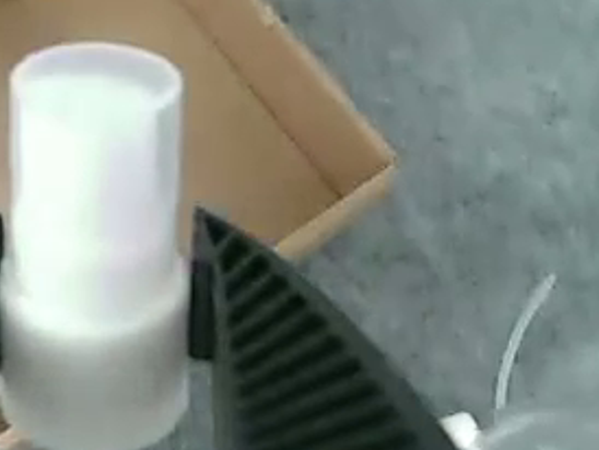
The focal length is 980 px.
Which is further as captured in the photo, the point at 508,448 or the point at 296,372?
the point at 508,448

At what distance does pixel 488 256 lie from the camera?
424 millimetres

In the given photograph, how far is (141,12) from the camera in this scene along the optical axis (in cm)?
43.7

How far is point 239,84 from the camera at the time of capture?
1.433ft

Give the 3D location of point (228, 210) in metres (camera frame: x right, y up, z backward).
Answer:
(-0.030, 0.006, -0.419)

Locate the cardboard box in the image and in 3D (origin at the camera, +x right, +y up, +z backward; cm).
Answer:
[283, 123], at (-0.7, 4.4, -43.0)

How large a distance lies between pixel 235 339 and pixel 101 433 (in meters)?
0.026

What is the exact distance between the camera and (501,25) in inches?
18.40

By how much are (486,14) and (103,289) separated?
1.251 ft

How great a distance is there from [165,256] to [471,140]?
0.335 m

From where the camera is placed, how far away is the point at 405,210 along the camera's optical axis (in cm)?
42.4

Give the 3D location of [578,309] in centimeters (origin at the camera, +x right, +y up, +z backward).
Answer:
(10.9, -3.2, -42.1)

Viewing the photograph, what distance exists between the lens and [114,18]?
0.433 metres

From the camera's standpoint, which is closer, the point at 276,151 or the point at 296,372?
the point at 296,372

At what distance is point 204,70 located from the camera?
1.429ft

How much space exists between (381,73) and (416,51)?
20 mm

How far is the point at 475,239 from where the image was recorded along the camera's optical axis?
0.426 meters
